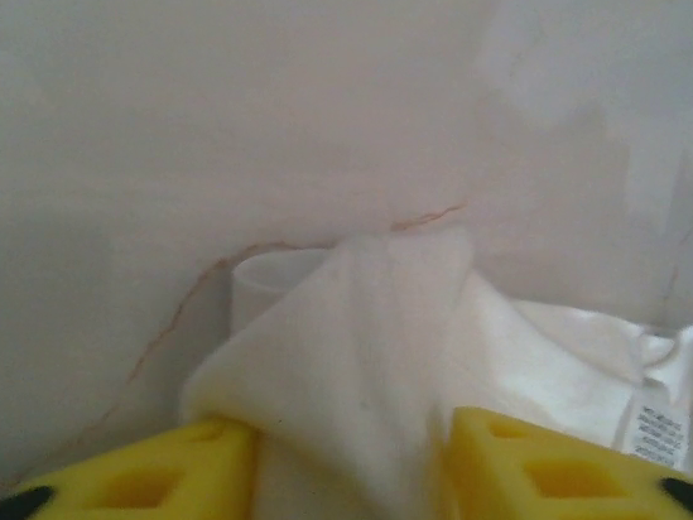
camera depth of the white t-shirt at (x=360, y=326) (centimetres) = 9.1
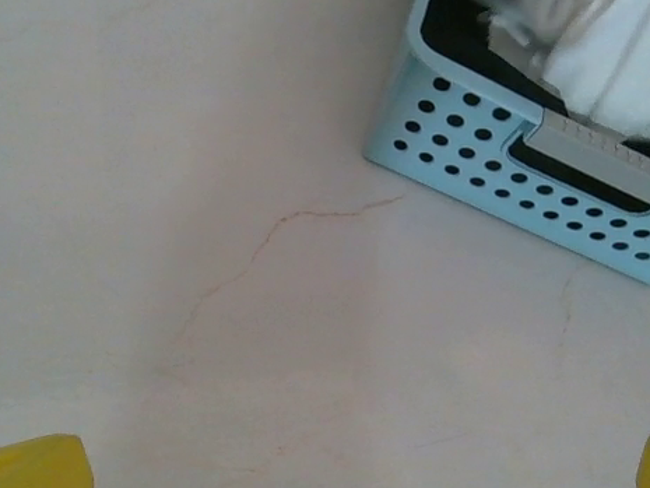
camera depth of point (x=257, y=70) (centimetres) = 29.8
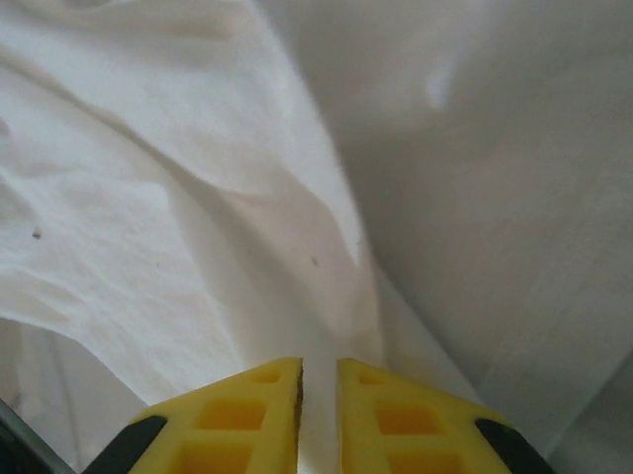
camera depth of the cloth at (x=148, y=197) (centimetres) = 14.8
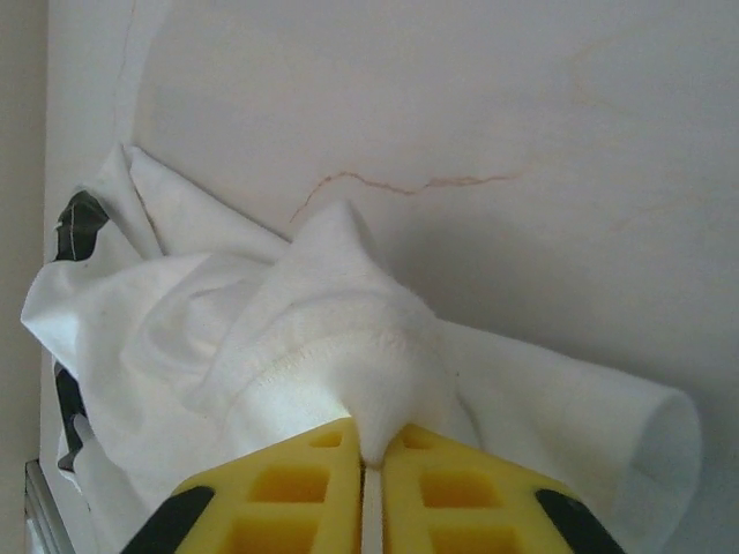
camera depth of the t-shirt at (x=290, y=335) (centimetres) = 10.3
